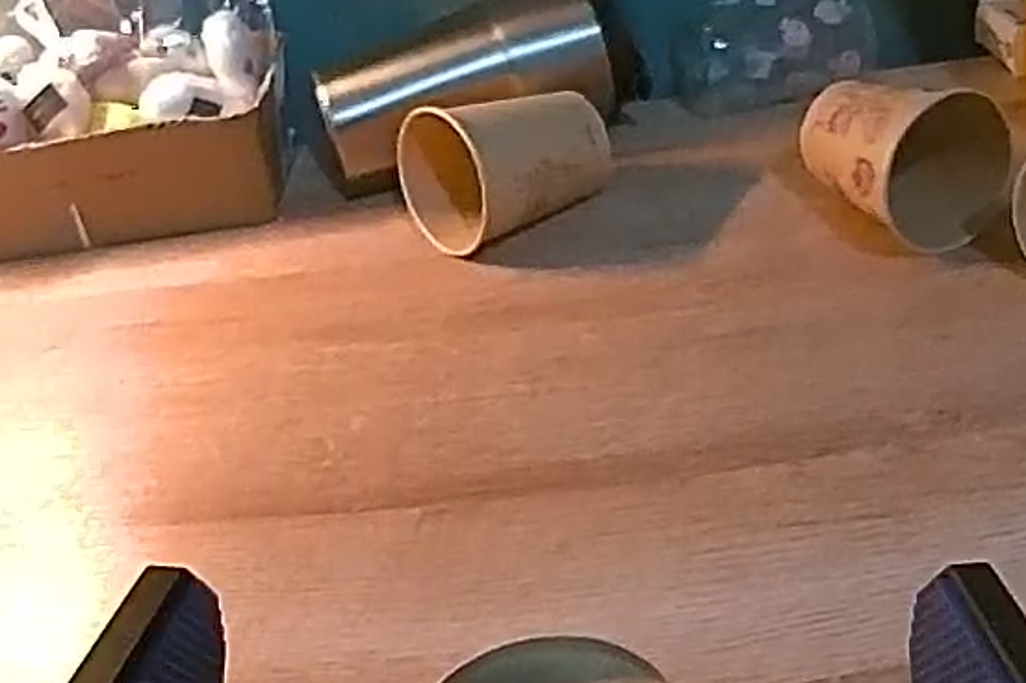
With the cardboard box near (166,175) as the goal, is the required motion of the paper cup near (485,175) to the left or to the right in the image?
left
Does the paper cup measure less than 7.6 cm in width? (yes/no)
Yes
